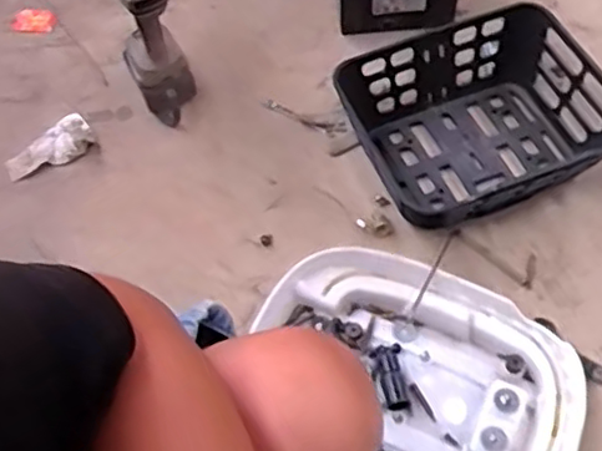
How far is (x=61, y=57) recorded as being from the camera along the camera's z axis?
117.1 cm

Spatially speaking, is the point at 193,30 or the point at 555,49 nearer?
the point at 555,49

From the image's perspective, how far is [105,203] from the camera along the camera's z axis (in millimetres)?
1020

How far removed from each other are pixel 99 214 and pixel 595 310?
660 mm

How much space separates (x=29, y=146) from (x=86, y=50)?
0.702 ft

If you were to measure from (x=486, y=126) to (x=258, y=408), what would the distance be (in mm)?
794

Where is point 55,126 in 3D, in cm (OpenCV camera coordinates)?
(-35.9, -14.5, 106.5)

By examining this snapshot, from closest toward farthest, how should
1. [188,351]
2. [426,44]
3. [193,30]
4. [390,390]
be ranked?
[188,351], [390,390], [426,44], [193,30]

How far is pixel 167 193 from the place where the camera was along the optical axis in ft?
3.35

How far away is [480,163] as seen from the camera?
3.428 feet

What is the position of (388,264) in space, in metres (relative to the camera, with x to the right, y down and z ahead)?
(0.107, 0.048, 0.914)

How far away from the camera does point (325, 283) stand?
91.2 centimetres

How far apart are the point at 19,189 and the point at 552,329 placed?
0.73m

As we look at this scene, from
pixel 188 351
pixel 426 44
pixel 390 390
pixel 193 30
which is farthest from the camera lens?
pixel 193 30

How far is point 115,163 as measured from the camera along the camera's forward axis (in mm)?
1049

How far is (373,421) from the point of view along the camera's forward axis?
0.43m

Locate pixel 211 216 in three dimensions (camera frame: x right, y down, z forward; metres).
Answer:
(-0.122, -0.013, 1.003)

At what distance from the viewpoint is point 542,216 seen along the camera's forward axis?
1009 mm

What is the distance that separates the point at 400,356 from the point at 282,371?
1.608 ft

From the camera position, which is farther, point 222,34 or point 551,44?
point 222,34

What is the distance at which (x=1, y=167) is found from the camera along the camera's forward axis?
104.9 cm

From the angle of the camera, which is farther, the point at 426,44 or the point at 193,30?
the point at 193,30

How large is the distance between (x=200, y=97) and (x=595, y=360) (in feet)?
2.15
